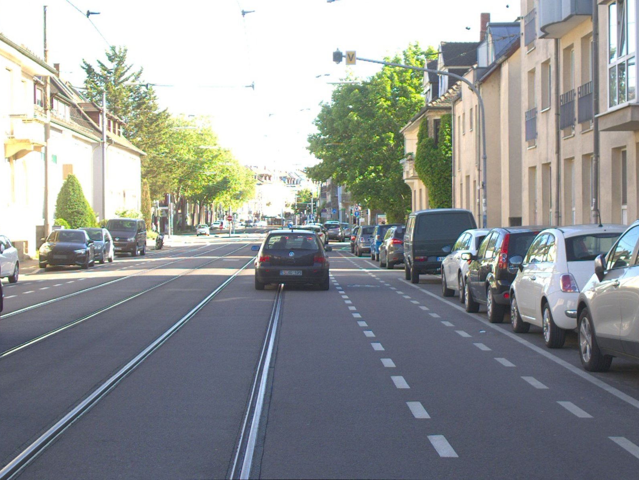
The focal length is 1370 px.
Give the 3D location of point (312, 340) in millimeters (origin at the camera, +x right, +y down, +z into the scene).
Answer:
(-88, 1281, 17664)

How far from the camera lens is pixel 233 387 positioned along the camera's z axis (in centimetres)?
1266

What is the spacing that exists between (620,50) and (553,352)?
11741 millimetres

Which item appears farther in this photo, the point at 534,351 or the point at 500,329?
the point at 500,329

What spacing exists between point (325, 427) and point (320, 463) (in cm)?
155

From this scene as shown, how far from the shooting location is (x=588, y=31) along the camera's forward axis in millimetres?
32435

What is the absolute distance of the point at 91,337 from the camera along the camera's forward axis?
1801 centimetres

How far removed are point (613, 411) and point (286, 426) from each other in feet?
9.67

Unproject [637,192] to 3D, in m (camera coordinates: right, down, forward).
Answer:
(6.64, -0.99, 28.73)

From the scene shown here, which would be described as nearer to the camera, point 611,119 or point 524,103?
point 611,119

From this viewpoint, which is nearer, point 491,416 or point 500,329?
point 491,416

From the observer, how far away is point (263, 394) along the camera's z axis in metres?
12.3

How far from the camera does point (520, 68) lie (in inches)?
1838

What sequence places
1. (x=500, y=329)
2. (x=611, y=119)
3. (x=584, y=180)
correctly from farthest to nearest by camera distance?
1. (x=584, y=180)
2. (x=611, y=119)
3. (x=500, y=329)

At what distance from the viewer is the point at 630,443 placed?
32.2 feet

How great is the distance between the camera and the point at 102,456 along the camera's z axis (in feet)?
29.1

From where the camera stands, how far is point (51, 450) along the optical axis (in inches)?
364

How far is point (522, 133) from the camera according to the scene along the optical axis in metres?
46.6

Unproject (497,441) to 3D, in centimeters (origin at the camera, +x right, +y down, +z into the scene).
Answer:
(126, 142, 972)

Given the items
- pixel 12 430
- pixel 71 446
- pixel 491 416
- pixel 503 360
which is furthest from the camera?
pixel 503 360

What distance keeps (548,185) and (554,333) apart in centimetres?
2259

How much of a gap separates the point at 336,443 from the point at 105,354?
6741 mm

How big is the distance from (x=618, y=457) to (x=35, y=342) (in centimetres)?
988
